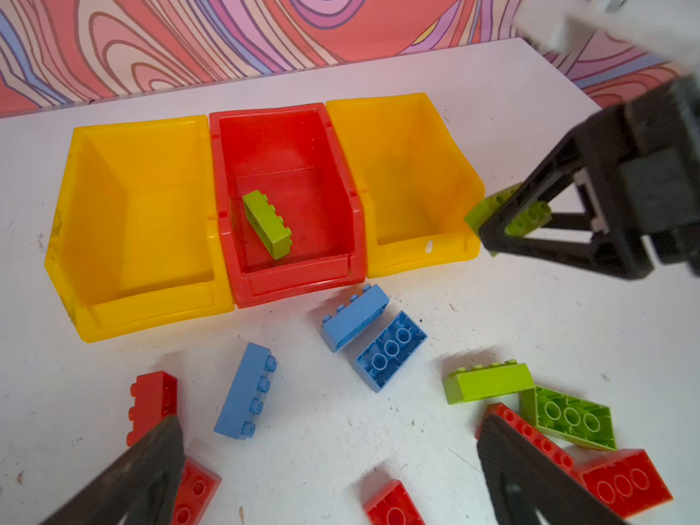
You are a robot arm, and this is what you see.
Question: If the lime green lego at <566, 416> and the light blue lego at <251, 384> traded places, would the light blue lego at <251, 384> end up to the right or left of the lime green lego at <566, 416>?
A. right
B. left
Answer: A. right

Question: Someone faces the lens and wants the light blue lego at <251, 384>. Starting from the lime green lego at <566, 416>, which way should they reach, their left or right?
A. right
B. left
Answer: A. right

